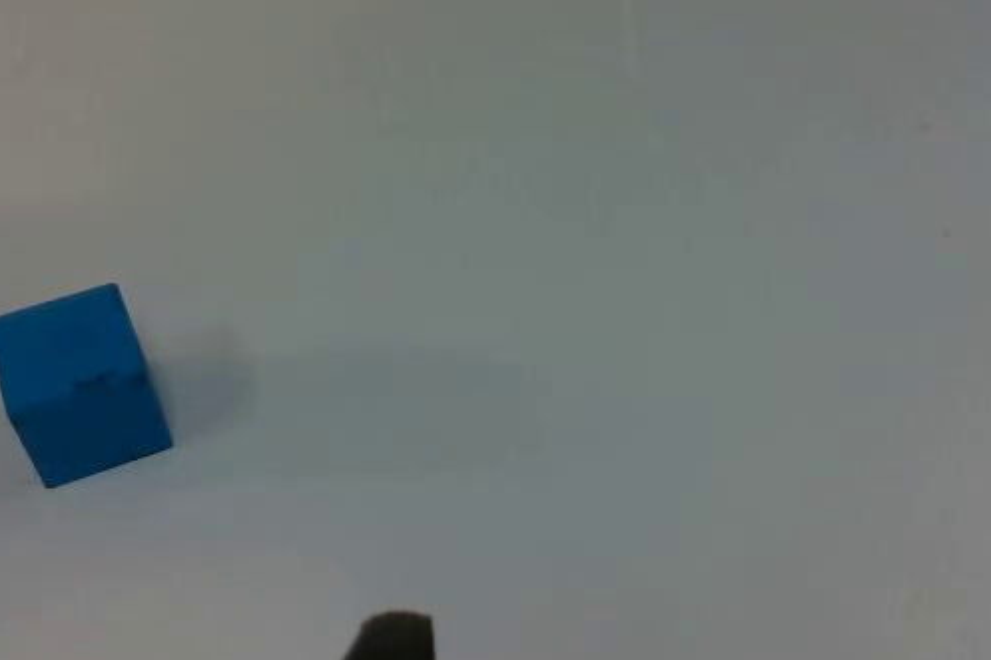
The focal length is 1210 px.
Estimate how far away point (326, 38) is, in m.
0.656
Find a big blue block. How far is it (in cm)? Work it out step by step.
Location: (78, 381)
Opposite edges: (48, 301), (105, 471)
Size in the image = sqrt((105 - 48)**2 + (471 - 301)**2) = 179 px
True size ~ 6.8 cm
Distance from the camera = focal length * true size / size in the image = 1210 * 6.8 / 179 = 46.0 cm
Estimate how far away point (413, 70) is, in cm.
63.7
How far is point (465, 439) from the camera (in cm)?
47.8
